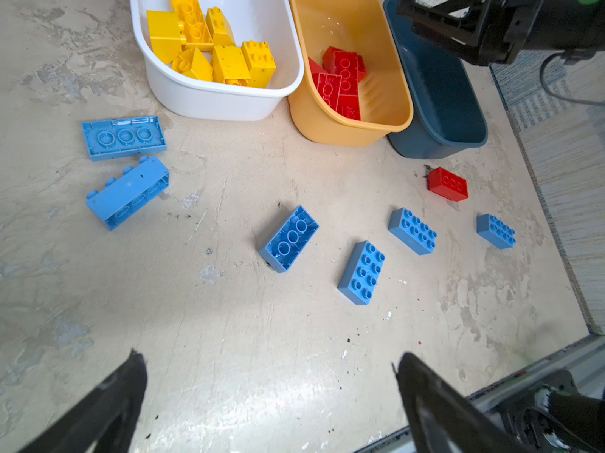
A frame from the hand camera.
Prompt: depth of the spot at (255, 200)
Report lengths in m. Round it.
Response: approximately 0.27 m

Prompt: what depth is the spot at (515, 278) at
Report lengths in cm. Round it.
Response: approximately 48 cm

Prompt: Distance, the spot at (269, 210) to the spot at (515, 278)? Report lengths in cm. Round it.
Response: approximately 46 cm

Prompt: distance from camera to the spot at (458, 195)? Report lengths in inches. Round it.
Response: approximately 17 in

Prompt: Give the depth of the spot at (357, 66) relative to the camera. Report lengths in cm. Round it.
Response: approximately 38 cm

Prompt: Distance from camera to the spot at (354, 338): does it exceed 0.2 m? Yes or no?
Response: yes

